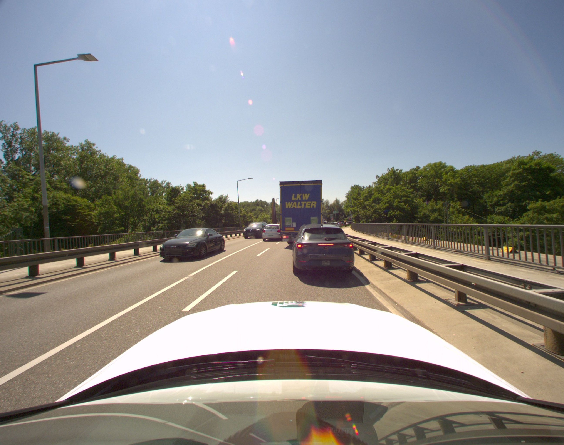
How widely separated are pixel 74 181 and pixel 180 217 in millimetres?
39459

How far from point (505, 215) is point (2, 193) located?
87815 millimetres

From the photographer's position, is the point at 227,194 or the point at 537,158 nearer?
the point at 227,194

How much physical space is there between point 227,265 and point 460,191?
68448 mm

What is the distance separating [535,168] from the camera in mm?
46244

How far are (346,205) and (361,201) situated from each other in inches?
587

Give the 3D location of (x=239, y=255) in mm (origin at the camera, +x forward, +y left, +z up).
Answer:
(10009, 2197, -1600)

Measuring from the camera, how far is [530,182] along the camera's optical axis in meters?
45.4

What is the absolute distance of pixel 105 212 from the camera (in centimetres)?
3527

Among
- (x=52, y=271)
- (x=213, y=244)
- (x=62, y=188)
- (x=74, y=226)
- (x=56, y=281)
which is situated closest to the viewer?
(x=56, y=281)

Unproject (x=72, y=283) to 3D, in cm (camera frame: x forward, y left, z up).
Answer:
(565, 571, -165)

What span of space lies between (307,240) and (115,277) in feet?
19.0

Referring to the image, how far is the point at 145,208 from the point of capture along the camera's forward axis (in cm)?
3957

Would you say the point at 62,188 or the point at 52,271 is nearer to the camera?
the point at 52,271

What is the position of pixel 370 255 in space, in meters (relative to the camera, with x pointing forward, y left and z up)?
(7.43, -2.96, -1.20)

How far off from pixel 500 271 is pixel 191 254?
9933 millimetres

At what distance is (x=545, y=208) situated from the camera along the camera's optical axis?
33.7m

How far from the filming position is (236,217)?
1359 inches

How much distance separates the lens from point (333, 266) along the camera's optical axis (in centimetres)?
533

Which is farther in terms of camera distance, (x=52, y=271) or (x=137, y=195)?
(x=137, y=195)

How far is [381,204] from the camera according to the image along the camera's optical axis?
45.4m

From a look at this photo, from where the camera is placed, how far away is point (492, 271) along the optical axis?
15.7 ft

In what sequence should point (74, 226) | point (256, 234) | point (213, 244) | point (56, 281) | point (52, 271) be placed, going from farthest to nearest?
point (74, 226) > point (256, 234) > point (213, 244) > point (52, 271) > point (56, 281)
